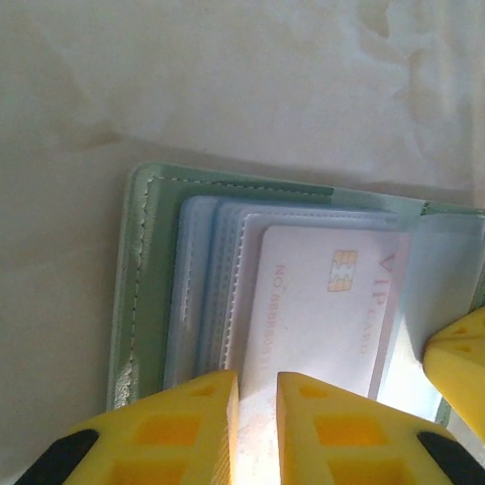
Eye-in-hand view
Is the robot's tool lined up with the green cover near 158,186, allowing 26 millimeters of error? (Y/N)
N.
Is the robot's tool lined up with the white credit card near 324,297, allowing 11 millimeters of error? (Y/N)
N.
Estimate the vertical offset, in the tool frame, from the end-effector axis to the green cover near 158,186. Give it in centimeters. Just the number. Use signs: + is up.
4.7
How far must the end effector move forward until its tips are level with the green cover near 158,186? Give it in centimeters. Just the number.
1.1
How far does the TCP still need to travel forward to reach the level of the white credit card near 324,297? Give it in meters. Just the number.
0.018
